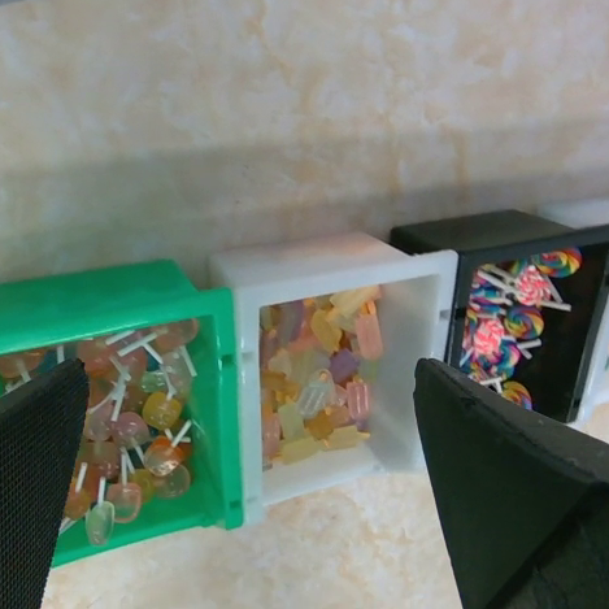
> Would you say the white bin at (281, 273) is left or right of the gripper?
Right.
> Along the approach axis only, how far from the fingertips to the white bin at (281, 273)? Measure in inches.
4.3in.
